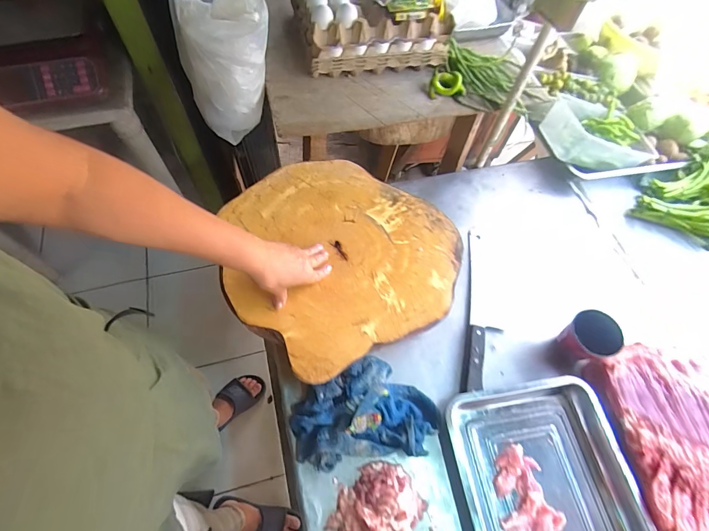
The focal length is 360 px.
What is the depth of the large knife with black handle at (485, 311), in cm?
71.1
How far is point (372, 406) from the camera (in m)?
0.56
